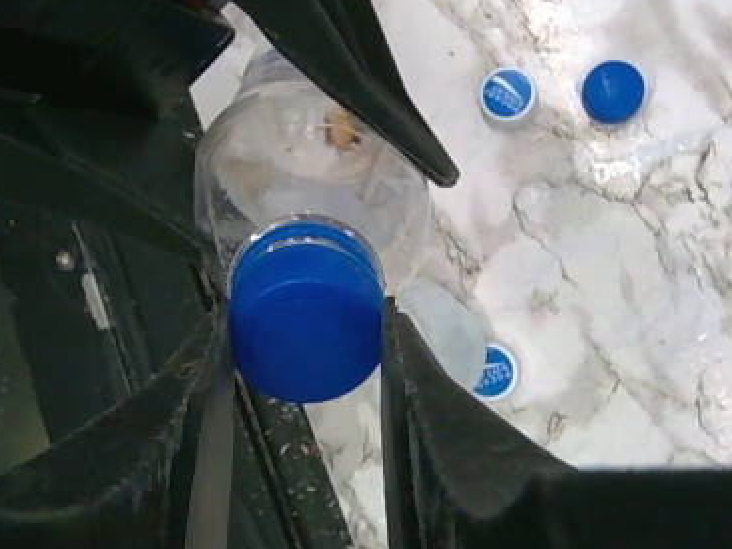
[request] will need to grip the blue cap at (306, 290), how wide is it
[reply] ~2.7 cm
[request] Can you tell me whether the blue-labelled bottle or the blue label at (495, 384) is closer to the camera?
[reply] The blue-labelled bottle
